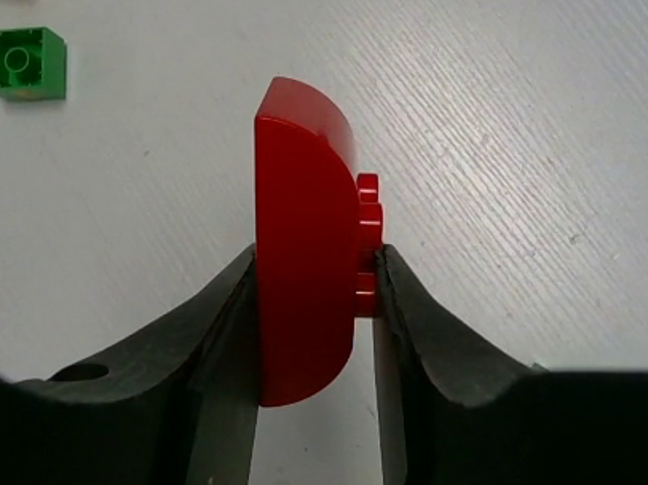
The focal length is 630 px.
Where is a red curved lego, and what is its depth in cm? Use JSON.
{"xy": [318, 219], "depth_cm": 11.7}
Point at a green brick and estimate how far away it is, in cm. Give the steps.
Location: (26, 59)
Edges: (26, 29), (26, 99)
Apparent span = 99 - 29 = 70 px
Actual span ≈ 3.5 cm
Depth = focal length × actual span / apparent span = 630 × 3.5 / 70 = 31.5 cm
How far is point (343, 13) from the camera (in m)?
0.324
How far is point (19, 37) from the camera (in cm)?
31.3
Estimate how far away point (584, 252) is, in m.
0.301
